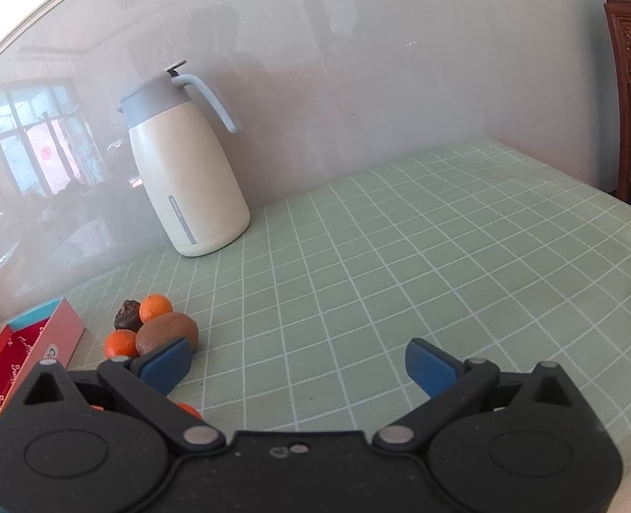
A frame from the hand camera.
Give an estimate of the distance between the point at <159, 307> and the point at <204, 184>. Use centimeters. 17.9 centimeters
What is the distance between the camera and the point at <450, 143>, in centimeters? 54.5 centimeters
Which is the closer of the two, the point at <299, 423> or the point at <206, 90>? The point at <299, 423>
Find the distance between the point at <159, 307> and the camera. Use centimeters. 31.5 centimeters
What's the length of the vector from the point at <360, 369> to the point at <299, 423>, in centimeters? 5.7 centimeters
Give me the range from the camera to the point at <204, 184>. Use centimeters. 41.3 centimeters
